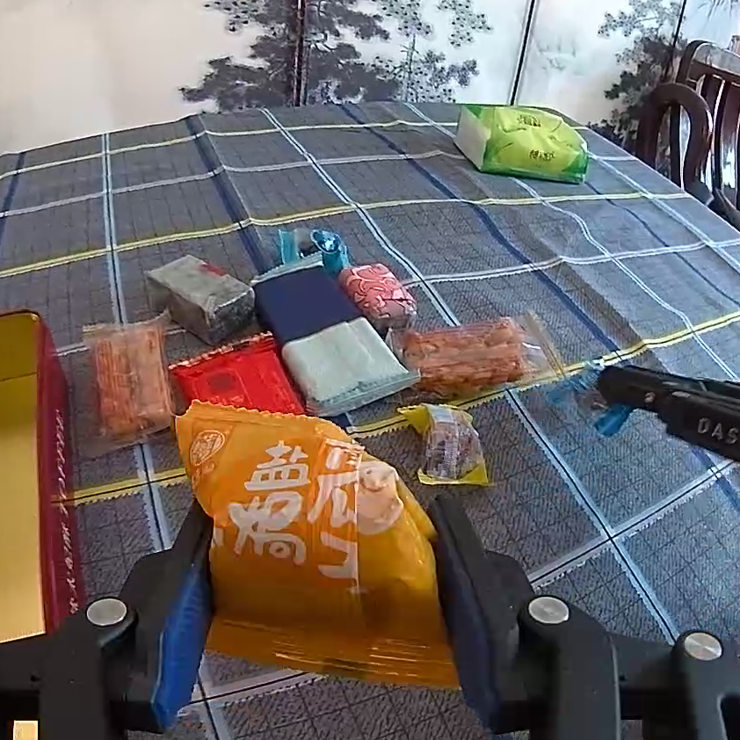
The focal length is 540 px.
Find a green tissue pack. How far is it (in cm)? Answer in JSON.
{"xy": [521, 140], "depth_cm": 51.7}
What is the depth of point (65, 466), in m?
0.238
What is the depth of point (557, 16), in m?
0.858
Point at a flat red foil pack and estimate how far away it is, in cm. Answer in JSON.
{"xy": [235, 380], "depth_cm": 28.6}
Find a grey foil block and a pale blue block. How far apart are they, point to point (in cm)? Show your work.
Grey foil block: pixel (201, 294), depth ≈ 31.4 cm
Pale blue block: pixel (345, 359), depth ≈ 29.5 cm
Gap across the image ≈ 9.3 cm
Depth gap = 31.4 - 29.5 = 1.9 cm
Distance = √(gap across the image² + depth gap²) = √(9.3² + 1.9²) = 9.5 cm
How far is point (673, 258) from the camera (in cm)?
46.1
